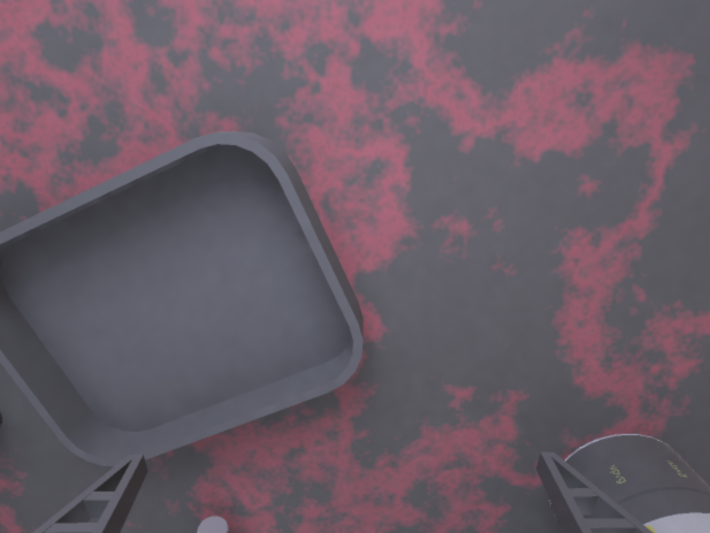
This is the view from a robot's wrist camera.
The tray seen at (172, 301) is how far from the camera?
Looks like 0.213 meters.
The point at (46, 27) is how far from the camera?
Looks like 0.178 meters.
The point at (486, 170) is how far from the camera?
Looks like 0.194 meters.
